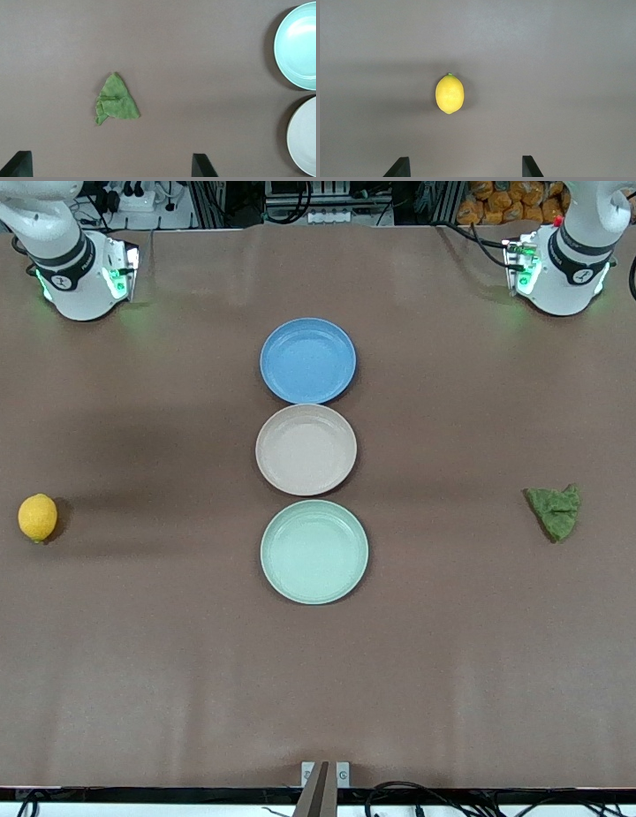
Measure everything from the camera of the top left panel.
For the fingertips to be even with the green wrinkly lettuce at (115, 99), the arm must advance 0.441m.
